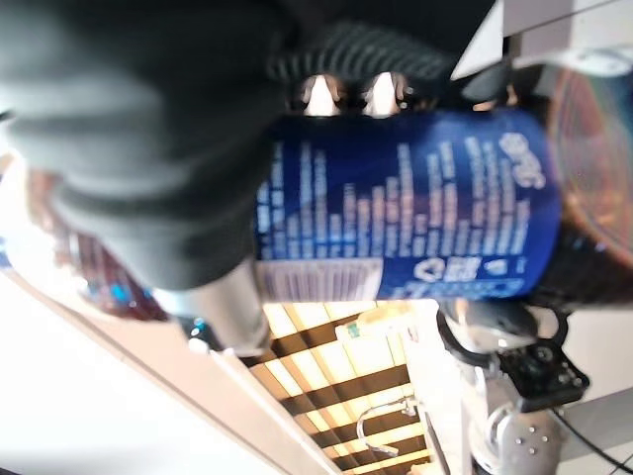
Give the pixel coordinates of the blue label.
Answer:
(414, 223)

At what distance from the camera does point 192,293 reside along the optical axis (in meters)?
0.075

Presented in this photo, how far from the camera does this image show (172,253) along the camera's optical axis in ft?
0.211

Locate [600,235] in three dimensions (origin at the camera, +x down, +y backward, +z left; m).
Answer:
(-0.005, -0.091, -0.088)

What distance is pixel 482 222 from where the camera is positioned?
8.7 centimetres

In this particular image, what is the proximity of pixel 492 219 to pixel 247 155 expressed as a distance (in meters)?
0.069

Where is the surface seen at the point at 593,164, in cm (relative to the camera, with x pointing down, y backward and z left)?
(-2.4, -8.7, -8.1)

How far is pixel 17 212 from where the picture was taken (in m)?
0.096

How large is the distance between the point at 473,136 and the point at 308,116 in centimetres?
4.7

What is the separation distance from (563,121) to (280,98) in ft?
0.273

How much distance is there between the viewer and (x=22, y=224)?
3.79 inches

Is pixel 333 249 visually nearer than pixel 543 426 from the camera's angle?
Yes

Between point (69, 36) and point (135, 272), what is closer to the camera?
point (69, 36)

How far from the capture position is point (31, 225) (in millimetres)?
93

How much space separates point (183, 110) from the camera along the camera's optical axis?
1.87 inches

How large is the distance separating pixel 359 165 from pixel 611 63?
0.253ft

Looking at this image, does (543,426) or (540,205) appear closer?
(540,205)

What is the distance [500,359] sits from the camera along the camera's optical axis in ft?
0.921
